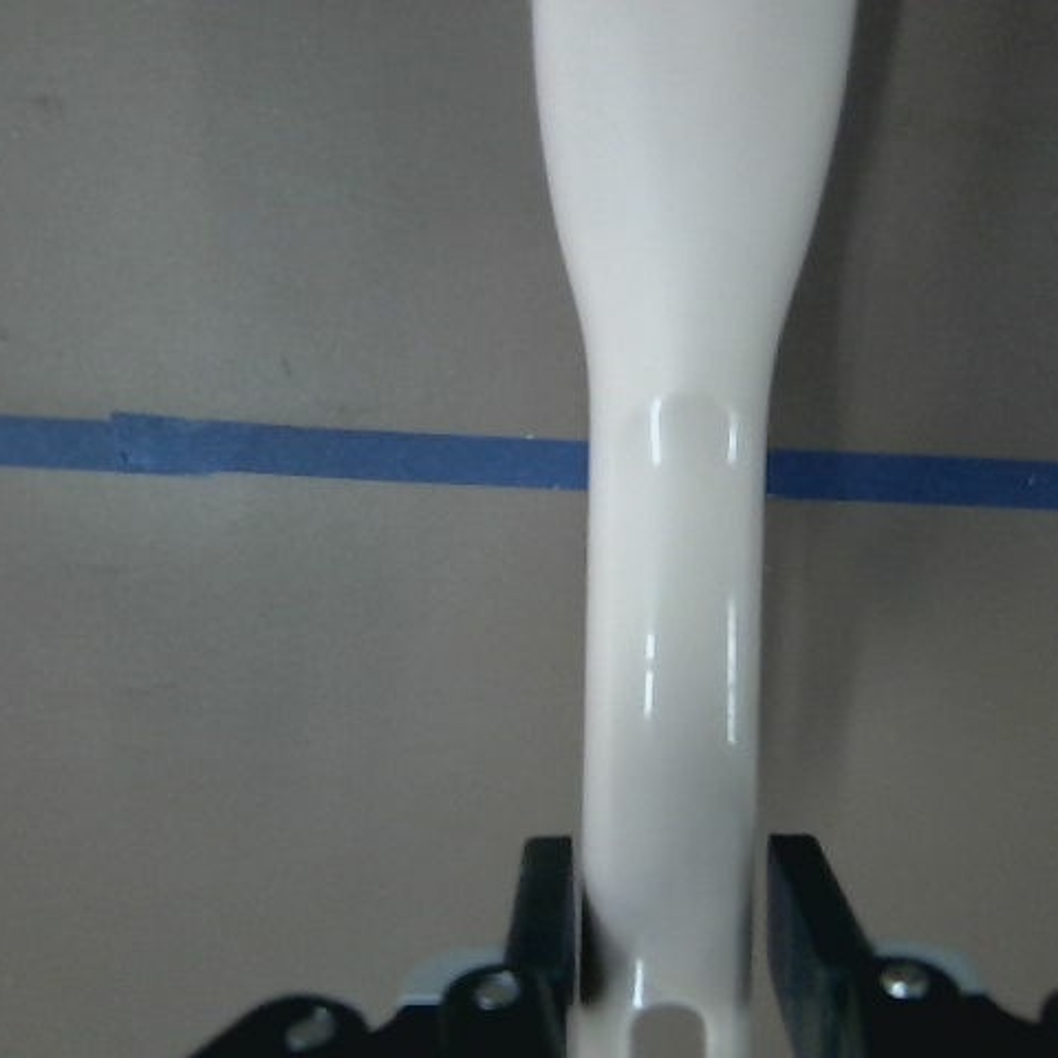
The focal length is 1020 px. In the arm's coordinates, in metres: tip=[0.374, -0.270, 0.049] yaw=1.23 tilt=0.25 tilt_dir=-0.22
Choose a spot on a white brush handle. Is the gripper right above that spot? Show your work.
White brush handle: at (691, 111)
Going straight down, the gripper lands at: (672, 904)
Offset right in the image ≈ 0.000 m
Offset up in the image ≈ 0.116 m
Image right, in the arm's axes = (cos(yaw), sin(yaw)) = (cos(1.23), sin(1.23)) = (0.334, 0.942)
Image up, in the arm's axes = (-sin(yaw), cos(yaw)) = (-0.942, 0.334)
Move = offset right * image right + offset up * image up = 0.000 * (0.334, 0.942) + 0.116 * (-0.942, 0.334) = (-0.109, 0.039) m
Target = tip + move = (0.374, -0.270) + (-0.109, 0.039) = (0.265, -0.231) m
Distance to move = sqrt((-0.109)^2 + 0.039^2) = 0.116 m
Lined up (within 0.02 m)? 0.116 >= 0.02, so no
